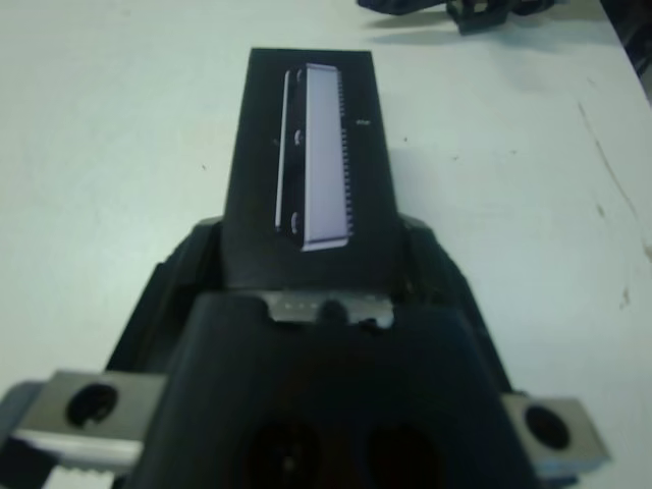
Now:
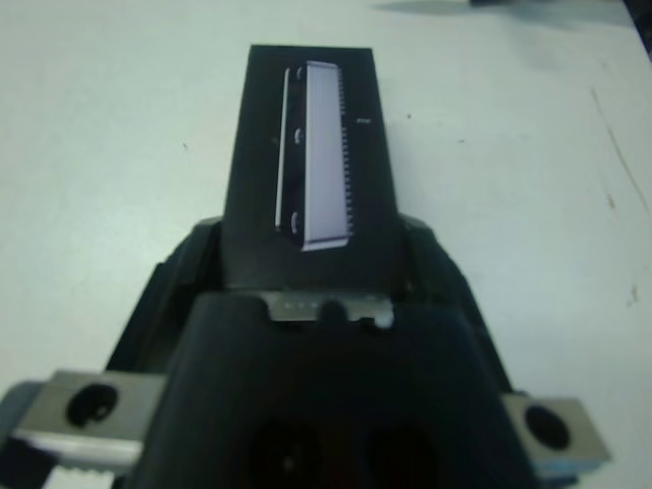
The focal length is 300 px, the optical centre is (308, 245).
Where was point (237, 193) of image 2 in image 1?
on the gripper
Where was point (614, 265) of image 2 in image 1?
[606, 270]
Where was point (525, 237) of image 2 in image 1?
[518, 246]
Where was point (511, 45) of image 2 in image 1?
[501, 68]
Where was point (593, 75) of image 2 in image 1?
[580, 93]
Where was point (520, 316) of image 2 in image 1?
[516, 319]
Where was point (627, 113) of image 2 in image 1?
[614, 127]
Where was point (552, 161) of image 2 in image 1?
[542, 174]
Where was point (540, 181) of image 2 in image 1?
[531, 193]
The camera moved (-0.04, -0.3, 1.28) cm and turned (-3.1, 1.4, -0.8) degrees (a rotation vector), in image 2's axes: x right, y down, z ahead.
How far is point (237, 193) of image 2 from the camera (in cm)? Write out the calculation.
In image 1: it moves with the camera, so can't triangulate
Depth ≈ 10.0 cm
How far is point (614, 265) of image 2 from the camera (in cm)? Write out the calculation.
In image 1: (606, 270)
Lens distortion: too large to triangulate
Depth ≈ 15.1 cm
